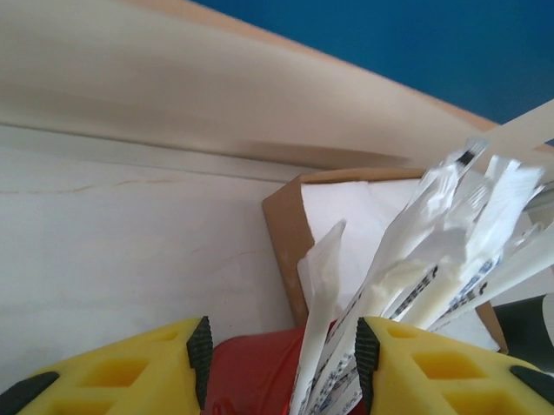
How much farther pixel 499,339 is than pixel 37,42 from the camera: 173 mm.
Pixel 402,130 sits 344 mm from the camera.
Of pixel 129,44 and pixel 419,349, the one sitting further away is pixel 129,44.
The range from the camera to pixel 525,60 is 271 mm.
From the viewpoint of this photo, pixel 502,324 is 373 mm away.
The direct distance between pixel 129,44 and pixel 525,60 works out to 295 mm.
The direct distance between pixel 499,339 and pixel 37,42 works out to 457 mm.
